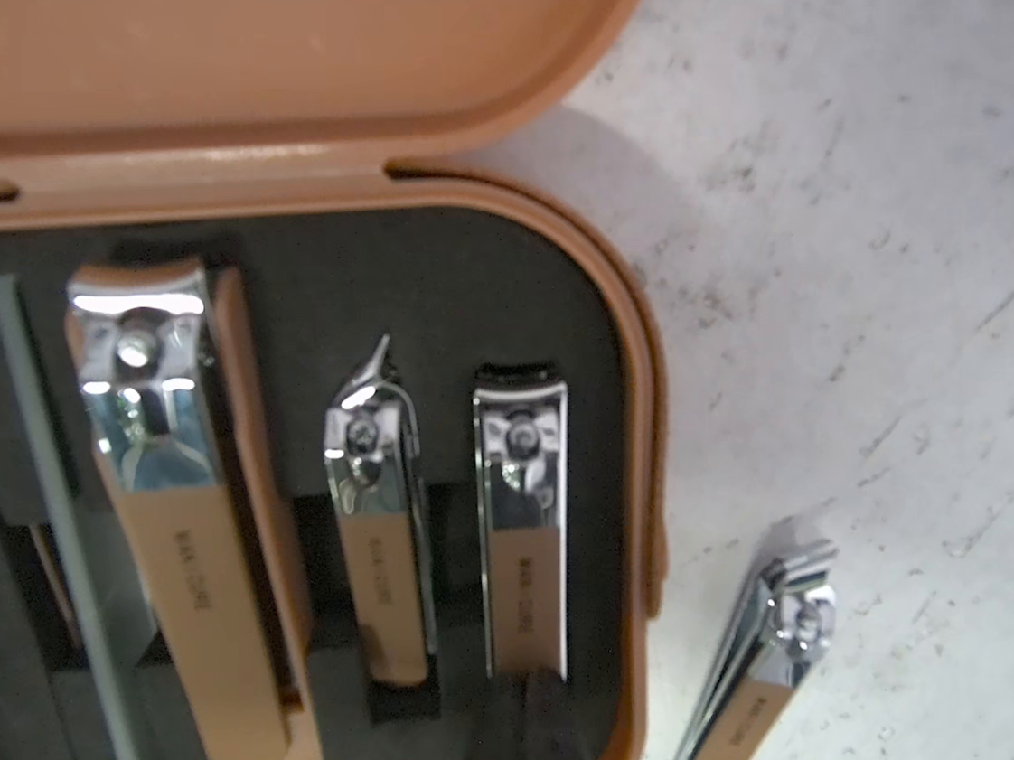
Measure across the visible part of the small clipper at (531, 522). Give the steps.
Actual span ≈ 1.2 cm
Endpoints: (480, 522), (567, 522)
Span in the image = 567 - 480 = 87 px
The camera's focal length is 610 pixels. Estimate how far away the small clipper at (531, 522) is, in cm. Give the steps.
Depth = focal length * actual span / span in the image = 610 * 1.2 / 87 = 8.4 cm
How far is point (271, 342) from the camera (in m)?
0.080
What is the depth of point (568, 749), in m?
0.077
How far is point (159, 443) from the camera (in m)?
0.075
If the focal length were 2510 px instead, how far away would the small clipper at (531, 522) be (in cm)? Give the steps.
Depth = focal length * actual span / span in the image = 2510 * 1.2 / 87 = 34.6 cm
